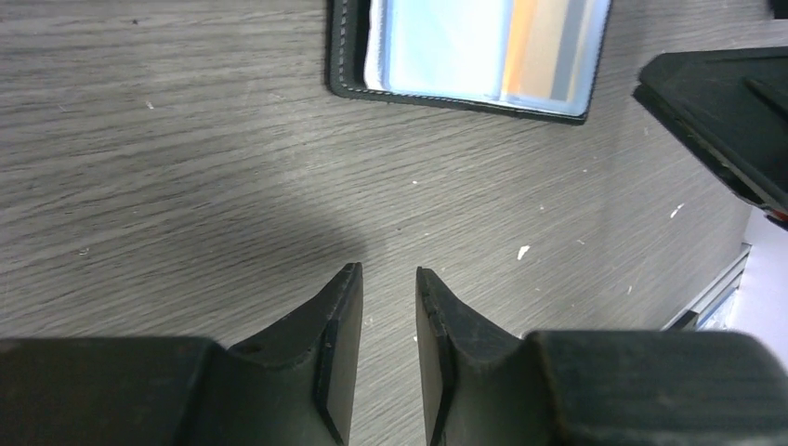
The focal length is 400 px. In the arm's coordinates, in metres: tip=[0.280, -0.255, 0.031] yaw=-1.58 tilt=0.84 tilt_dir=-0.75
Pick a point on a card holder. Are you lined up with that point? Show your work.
Card holder: at (340, 62)
Where the gripper would land, going straight down: (361, 260)
Offset right in the image ≈ -0.011 m
Offset up in the image ≈ 0.073 m
Image right, in the arm's axes = (cos(yaw), sin(yaw)) = (cos(-1.58), sin(-1.58)) = (-0.009, -1.000)
Image up, in the arm's axes = (-sin(yaw), cos(yaw)) = (1.000, -0.009)
Move = offset right × image right + offset up × image up = -0.011 × (-0.009, -1.000) + 0.073 × (1.000, -0.009) = (0.073, 0.010) m
Target = tip + move = (0.280, -0.255) + (0.073, 0.010) = (0.353, -0.245) m
Distance to move = √(0.073² + 0.010²) = 0.074 m
Lined up (within 0.02 m)? 0.074 ≥ 0.02, so no
